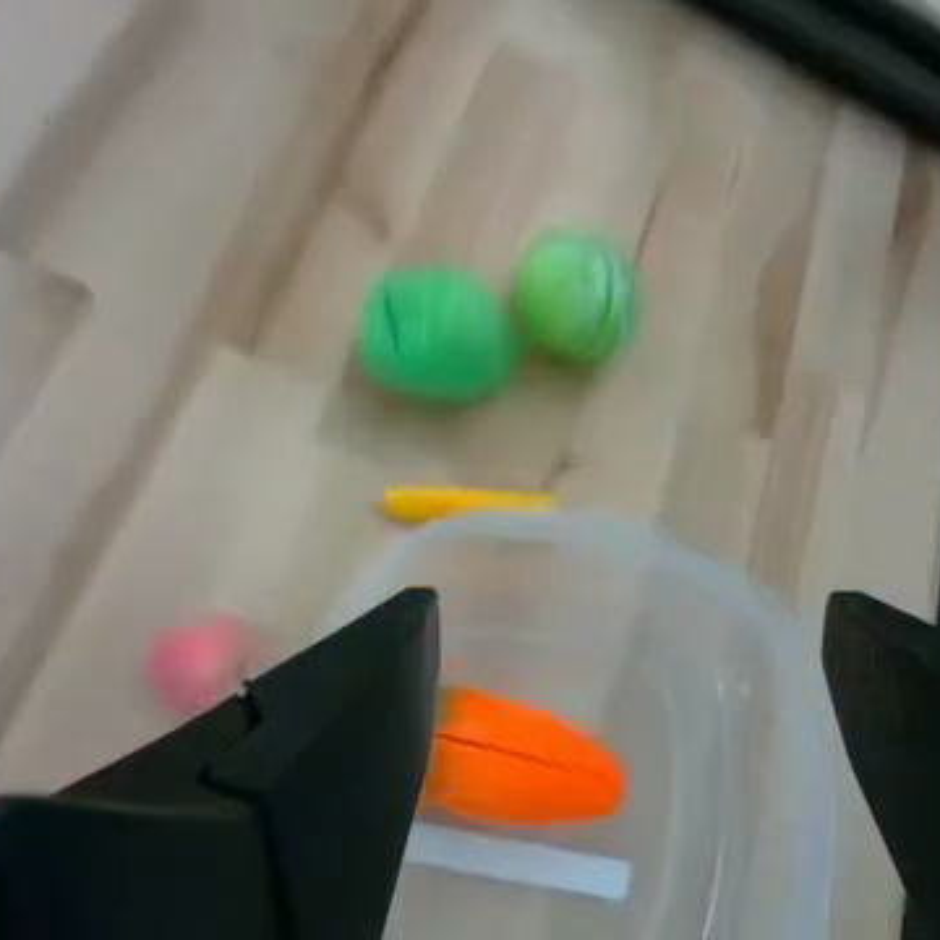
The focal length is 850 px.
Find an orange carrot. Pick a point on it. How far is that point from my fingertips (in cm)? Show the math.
Where the fingertips would meet: pixel (636, 625), depth: about 11.0 cm
Orange carrot: pixel (520, 758), depth: about 25.4 cm
Ahead = object depth - fingertip depth = 25.4 - 11.0 = 14.4 cm
Right of the fingertips: about -2.1 cm
Down from the fingertips: about 6.5 cm
Distance = sqrt(ahead^2 + right^2 + down^2) = sqrt(14.4^2 + (-2.1)^2 + 6.5^2) = 15.9 cm
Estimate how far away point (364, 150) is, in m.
0.348
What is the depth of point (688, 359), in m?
0.370
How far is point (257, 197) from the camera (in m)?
0.325
